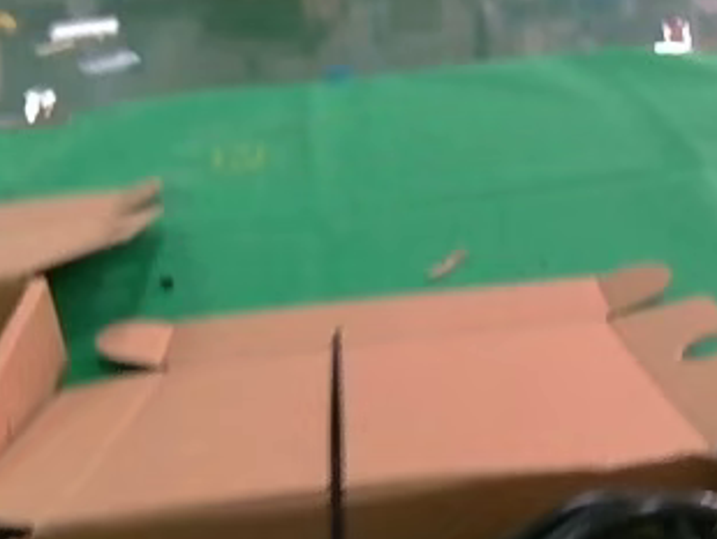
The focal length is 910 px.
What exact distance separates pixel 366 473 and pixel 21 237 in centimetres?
39.3

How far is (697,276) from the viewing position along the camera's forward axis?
0.499 meters

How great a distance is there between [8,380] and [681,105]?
0.540 meters

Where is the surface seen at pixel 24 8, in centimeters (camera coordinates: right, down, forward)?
(-147.2, -115.3, 424.9)

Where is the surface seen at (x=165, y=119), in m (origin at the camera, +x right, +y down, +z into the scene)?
(-0.165, -0.129, 0.814)

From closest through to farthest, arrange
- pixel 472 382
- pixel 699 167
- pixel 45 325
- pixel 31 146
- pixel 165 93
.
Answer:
pixel 472 382 → pixel 45 325 → pixel 699 167 → pixel 31 146 → pixel 165 93

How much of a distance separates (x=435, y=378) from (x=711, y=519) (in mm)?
179

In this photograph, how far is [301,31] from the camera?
3.631 m

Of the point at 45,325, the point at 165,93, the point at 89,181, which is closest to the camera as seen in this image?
the point at 45,325

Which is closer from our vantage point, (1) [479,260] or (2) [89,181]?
(1) [479,260]

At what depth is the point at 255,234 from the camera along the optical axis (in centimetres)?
60.8

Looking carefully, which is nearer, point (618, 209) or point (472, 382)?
point (472, 382)

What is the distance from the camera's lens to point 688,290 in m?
0.488

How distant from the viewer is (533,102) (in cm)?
75.5

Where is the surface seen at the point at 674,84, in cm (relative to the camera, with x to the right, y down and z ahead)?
(26.6, -15.6, 75.3)

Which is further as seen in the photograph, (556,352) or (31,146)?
(31,146)

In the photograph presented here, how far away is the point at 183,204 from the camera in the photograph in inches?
25.99

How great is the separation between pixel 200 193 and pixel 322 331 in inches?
8.69

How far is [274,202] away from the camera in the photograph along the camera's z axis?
648mm

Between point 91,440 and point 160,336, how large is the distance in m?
0.124

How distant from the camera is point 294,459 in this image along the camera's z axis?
1.114ft

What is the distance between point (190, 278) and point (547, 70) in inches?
16.27

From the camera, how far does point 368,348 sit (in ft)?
1.547
